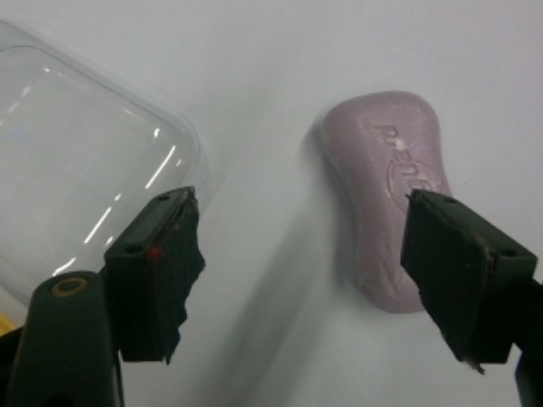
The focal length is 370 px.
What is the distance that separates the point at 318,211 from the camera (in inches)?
6.74

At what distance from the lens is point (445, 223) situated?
8.2cm

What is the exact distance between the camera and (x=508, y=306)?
0.070 meters

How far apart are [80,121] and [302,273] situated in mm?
131

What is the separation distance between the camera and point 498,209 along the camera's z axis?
0.567 ft

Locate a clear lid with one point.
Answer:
[19,160]

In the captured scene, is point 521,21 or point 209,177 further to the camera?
point 521,21

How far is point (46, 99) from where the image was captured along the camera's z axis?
0.601ft

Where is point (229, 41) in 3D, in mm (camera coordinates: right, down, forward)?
(-22, -85, 193)

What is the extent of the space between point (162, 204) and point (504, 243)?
76 mm

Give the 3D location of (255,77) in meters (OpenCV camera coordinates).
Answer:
(-0.008, -0.065, 0.188)

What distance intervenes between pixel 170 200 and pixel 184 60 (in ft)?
0.403

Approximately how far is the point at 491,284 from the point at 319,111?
0.429 ft

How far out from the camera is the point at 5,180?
173 millimetres

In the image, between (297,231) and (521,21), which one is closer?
(297,231)

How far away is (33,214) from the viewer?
16.9 centimetres

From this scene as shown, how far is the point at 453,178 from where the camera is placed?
0.578 feet

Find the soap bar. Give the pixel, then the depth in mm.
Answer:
(389, 195), 142 mm

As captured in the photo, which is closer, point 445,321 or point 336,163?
point 445,321
